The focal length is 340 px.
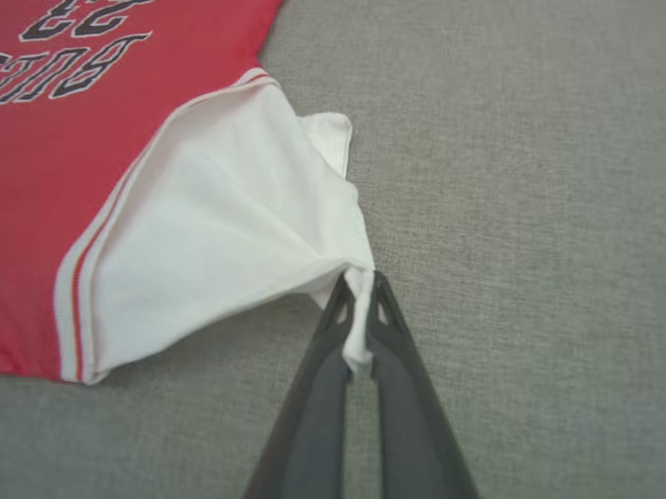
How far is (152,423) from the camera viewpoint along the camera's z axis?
0.401 ft

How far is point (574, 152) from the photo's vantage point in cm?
15.4

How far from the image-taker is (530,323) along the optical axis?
121 mm

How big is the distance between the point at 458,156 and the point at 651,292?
94 millimetres

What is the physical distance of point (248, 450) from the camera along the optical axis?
0.115m

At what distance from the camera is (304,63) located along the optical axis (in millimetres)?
196

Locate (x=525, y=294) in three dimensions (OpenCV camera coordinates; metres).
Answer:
(0.073, 0.017, 0.126)

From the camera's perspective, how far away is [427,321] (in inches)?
4.92

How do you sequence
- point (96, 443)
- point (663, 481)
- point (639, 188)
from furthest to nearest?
1. point (639, 188)
2. point (96, 443)
3. point (663, 481)

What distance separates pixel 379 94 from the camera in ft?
0.588

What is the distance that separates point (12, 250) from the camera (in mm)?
151

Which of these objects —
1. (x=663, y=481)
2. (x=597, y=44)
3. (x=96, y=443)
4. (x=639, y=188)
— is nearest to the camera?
(x=663, y=481)

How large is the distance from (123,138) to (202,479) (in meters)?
0.156

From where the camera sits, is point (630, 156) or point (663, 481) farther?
point (630, 156)

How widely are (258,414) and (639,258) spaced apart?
6.28 inches

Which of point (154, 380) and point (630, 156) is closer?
point (154, 380)

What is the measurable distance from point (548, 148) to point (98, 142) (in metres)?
0.220

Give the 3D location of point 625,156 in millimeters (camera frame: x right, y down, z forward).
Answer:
(138, -44, 151)

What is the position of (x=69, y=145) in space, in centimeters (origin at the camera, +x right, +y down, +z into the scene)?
(-13.3, -5.3, 17.4)

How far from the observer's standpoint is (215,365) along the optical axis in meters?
0.127

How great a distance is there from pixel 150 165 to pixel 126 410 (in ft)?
0.324

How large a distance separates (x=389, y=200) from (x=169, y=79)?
139 mm
